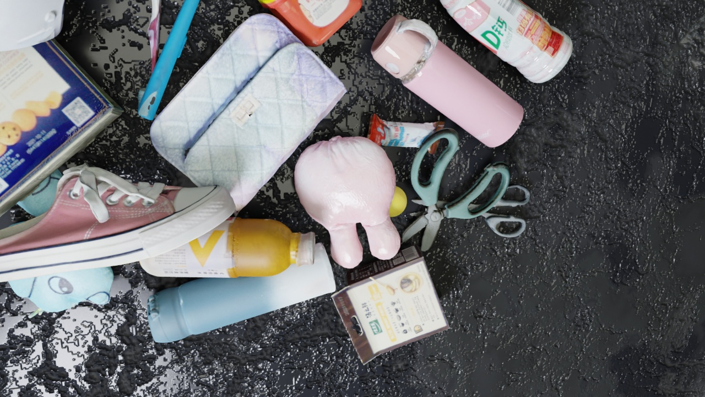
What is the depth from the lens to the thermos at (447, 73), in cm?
60.0
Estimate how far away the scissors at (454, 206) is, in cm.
66.2
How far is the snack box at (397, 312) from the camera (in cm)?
66.1
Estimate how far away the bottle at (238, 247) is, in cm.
56.5
